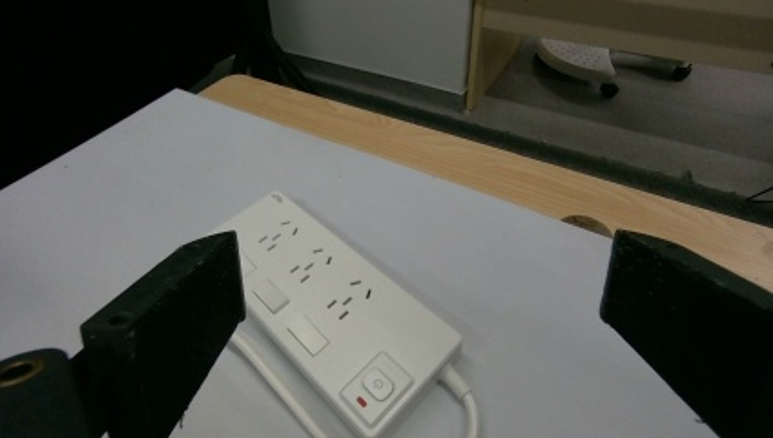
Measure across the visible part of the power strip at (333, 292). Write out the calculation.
Actual size ~ 8.5 cm
Edge pixels: (283, 347), (365, 259)
Size in the image = sqrt((365 - 283)**2 + (347 - 259)**2) = 120 px
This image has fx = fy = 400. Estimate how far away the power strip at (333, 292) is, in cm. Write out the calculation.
Depth = focal length * actual size / size in the image = 400 * 8.5 / 120 = 28.3 cm
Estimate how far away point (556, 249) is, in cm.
32.8
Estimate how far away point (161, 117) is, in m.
0.510
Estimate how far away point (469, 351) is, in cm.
27.5
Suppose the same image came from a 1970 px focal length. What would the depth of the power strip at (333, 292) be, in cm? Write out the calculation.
Depth = focal length * actual size / size in the image = 1970 * 8.5 / 120 = 139.5 cm
